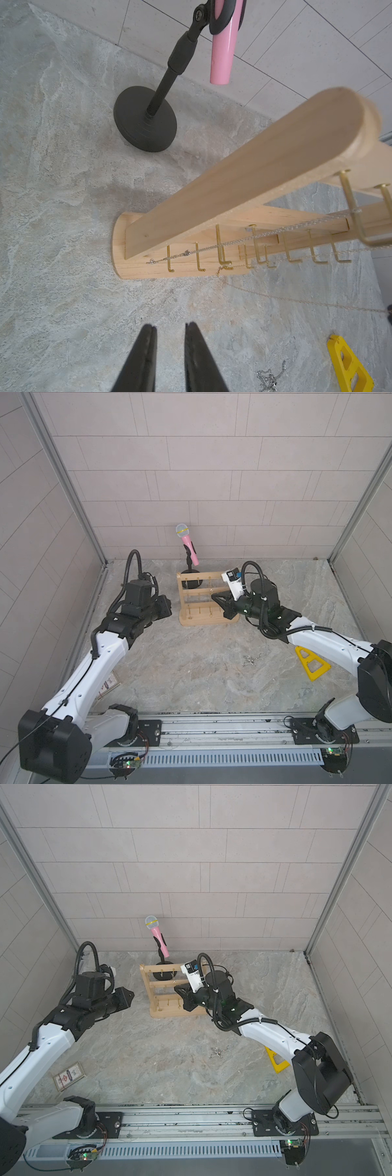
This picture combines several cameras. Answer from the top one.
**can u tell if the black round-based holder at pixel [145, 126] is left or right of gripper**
left

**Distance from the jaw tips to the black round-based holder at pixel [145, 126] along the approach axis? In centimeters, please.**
31 cm

